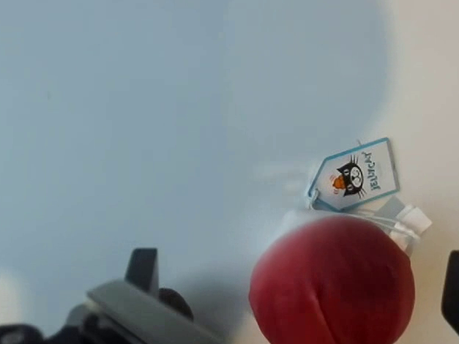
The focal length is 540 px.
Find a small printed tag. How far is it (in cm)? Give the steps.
Pixel: (357, 178)
Endpoints: (308, 193), (394, 164)
Apparent span = √((394 - 308)² + (193 - 164)²) = 91 px
True span ≈ 4.9 cm
Depth = focal length × true span / apparent span = 540 × 4.9 / 91 = 29.1 cm
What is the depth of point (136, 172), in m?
0.28
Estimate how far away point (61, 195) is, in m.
0.27
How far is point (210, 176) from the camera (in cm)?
28.3
